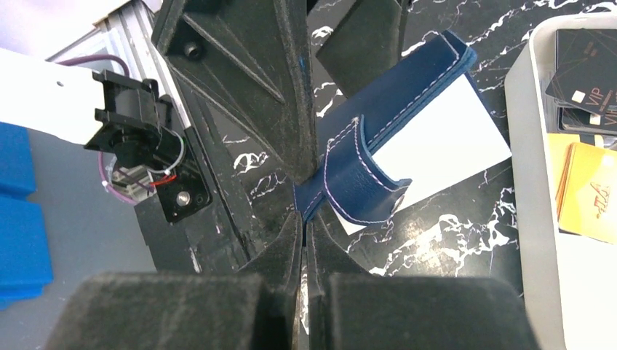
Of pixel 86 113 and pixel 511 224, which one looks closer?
pixel 86 113

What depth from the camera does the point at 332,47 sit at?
207 mm

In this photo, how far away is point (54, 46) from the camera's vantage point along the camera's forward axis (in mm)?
569

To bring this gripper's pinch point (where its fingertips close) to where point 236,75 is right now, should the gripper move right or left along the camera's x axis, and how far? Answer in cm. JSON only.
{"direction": "left", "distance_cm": 2.3}

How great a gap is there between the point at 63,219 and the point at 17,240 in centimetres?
5.9

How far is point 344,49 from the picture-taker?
0.202 metres

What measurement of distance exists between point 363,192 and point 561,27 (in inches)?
14.14

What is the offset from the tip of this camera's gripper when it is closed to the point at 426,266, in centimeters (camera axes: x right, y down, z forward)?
(14.1, 8.2, 20.7)

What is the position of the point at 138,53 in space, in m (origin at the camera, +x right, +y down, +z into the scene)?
(-0.293, -0.214, 0.538)

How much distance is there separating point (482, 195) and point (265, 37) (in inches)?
13.26

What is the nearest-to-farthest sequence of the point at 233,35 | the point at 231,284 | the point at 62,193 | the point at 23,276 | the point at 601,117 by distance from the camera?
the point at 231,284, the point at 233,35, the point at 601,117, the point at 23,276, the point at 62,193

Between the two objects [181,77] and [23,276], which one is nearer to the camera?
[181,77]

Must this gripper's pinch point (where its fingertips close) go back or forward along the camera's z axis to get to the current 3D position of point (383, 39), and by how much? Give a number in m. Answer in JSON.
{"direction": "forward", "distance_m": 0.036}

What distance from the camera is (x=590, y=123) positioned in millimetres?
306

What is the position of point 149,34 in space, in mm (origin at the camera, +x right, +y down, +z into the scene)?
(-278, -250, 545)

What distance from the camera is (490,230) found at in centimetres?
35.3

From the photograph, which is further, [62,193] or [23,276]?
[62,193]

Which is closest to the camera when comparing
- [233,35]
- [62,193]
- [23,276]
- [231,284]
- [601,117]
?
[231,284]

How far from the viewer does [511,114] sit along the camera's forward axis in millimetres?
364

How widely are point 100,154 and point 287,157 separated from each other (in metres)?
0.479

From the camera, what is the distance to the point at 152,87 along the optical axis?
1.439ft

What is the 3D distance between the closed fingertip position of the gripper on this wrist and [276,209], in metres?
0.264

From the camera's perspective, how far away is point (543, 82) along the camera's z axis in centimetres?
35.6

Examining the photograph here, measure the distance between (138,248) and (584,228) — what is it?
512mm

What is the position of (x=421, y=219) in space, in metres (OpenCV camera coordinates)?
(0.133, 0.048, 0.371)

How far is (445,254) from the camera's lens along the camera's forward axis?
35.6cm

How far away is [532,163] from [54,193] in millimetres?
651
